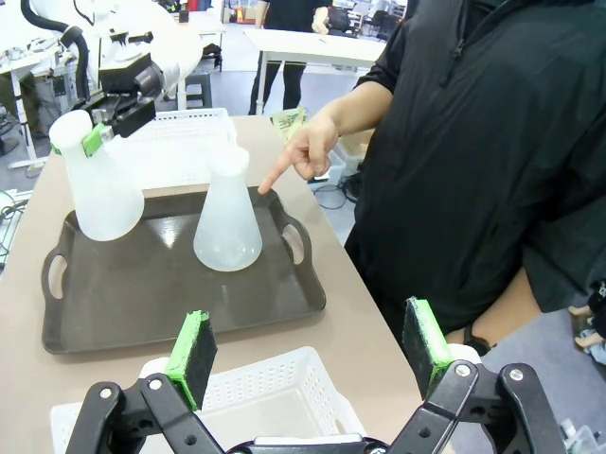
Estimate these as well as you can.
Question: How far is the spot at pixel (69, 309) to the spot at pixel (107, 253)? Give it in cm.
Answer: 11.5

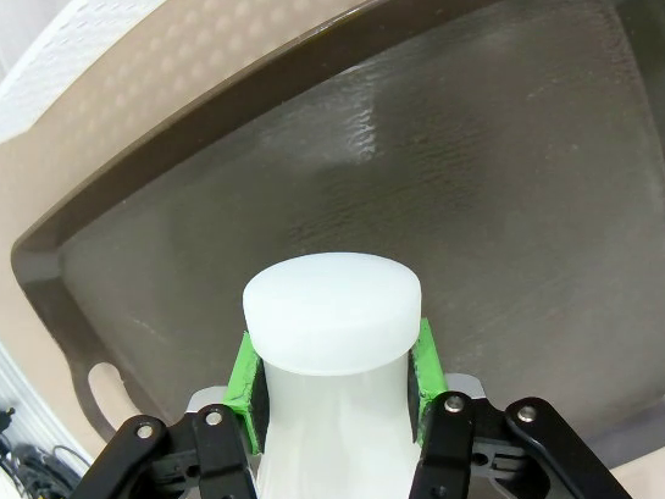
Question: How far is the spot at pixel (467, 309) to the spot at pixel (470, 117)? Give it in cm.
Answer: 9.6

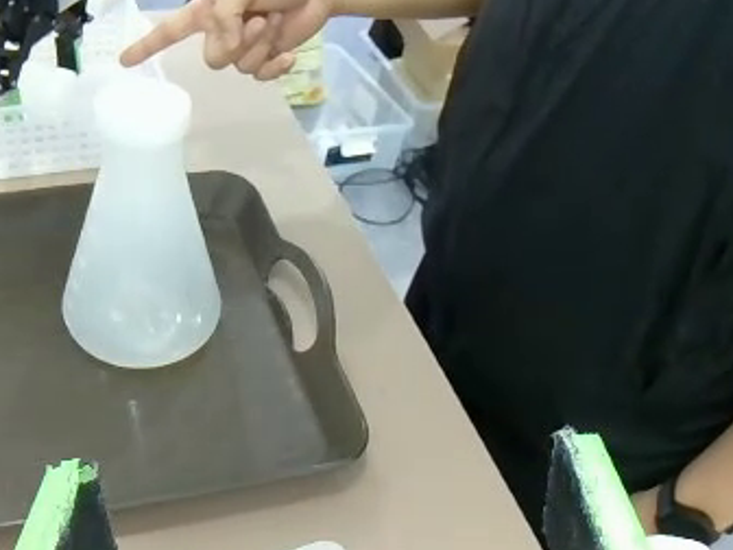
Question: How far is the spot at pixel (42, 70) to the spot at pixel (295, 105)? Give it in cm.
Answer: 168.9

